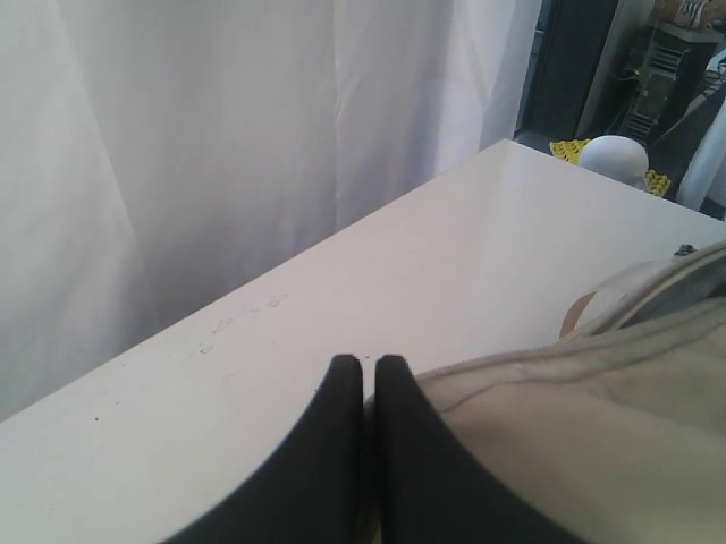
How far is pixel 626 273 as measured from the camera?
53.9cm

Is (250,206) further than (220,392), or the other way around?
(250,206)

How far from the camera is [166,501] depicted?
335mm

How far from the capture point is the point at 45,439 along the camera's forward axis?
36.6cm

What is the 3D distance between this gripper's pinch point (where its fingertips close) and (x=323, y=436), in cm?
3.7

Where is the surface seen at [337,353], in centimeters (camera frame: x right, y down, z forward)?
(-1.9, 8.4, 44.0)

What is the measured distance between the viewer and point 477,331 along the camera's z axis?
467 mm

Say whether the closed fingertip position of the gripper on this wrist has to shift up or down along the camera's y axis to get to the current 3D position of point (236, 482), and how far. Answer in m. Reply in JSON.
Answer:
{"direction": "down", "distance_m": 0.114}

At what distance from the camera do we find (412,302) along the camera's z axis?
495 millimetres

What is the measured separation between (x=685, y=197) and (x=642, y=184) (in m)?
0.98

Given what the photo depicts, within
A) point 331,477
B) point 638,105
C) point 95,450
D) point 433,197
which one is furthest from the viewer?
point 638,105

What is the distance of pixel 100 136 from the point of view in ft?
1.34

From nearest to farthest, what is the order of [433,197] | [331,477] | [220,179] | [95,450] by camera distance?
[331,477] < [95,450] < [220,179] < [433,197]

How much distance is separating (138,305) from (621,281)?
0.44 metres

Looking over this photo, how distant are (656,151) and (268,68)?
113.22 inches

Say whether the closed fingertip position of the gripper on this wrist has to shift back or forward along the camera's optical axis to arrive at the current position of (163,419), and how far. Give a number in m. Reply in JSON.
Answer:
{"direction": "forward", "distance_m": 0.263}

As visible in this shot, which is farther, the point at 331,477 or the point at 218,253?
the point at 218,253

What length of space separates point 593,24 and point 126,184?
2.48 m

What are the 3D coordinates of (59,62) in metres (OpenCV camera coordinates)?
(-0.197, -0.120, 0.368)

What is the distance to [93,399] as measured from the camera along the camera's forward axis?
0.39 m

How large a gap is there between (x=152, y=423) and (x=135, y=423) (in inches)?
0.44

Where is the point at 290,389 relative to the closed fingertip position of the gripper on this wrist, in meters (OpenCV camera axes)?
(-0.054, 0.073, 0.288)

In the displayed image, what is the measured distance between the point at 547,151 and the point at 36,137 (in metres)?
2.56

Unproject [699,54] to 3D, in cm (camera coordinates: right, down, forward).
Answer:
(162.1, -92.1, 270.8)

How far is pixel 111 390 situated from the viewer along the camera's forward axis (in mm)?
401

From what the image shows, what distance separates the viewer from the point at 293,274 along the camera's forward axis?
0.52 meters
